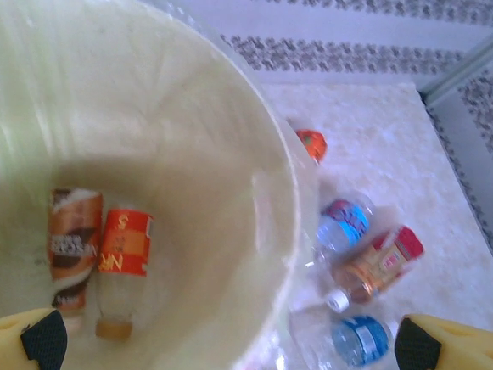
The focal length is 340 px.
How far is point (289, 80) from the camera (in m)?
0.636
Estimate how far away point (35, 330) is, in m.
0.081
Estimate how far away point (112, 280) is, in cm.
39.4
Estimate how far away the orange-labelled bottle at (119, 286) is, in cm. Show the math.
Physical size ≈ 15.0 cm
Edges: (113, 339), (130, 209)
Size in pixels = sqrt((130 - 113)^2 + (339 - 209)^2) = 131 px
Depth = focal length * physical size / size in pixels = 340 * 15.0 / 131 = 38.9 cm
